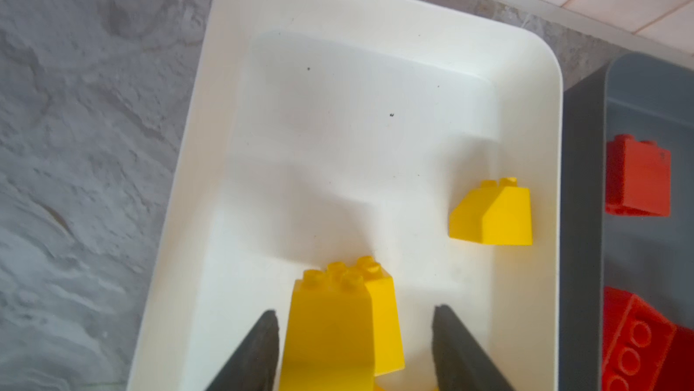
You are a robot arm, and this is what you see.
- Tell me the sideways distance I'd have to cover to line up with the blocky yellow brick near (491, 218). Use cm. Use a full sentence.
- The horizontal offset in the image from the tool tip to the blocky yellow brick near (491, 218) is 7.3 centimeters right.
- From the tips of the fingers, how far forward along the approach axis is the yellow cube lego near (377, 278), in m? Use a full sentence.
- Only counting the approach direction, the yellow cube lego near (377, 278) is forward of the fingertip plane by 0.037 meters.
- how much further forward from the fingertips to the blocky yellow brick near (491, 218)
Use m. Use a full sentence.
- Measured along the approach axis, the fingertips are short of the blocky yellow brick near (491, 218) by 0.063 meters.
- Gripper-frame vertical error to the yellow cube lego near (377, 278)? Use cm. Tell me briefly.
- It's 2.1 centimeters down.
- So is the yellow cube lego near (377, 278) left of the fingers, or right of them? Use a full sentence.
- The yellow cube lego near (377, 278) is positioned to the gripper's right.
